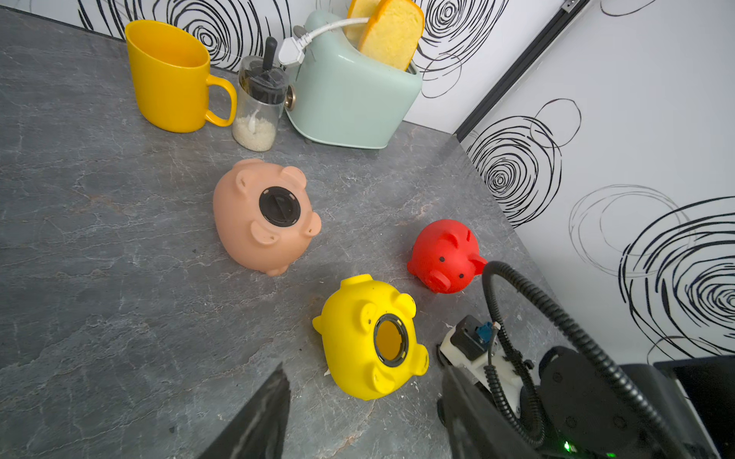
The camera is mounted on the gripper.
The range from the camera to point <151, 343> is 23.9cm.
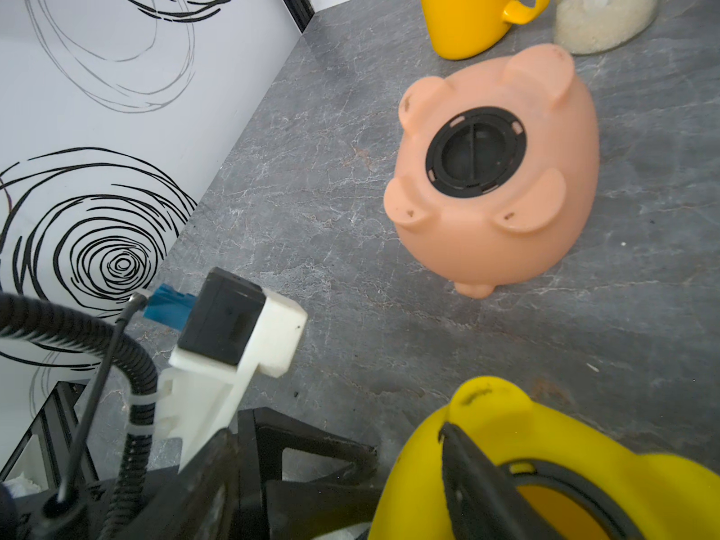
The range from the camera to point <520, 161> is 13.6cm.
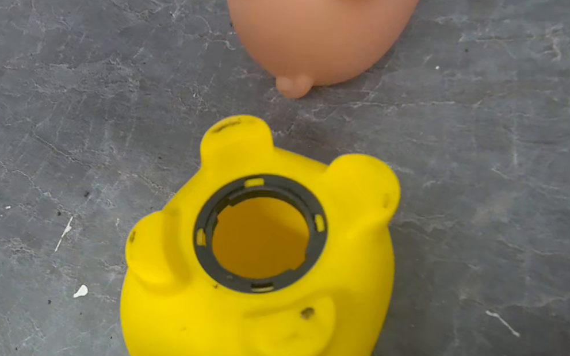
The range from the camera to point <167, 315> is 11.7cm.
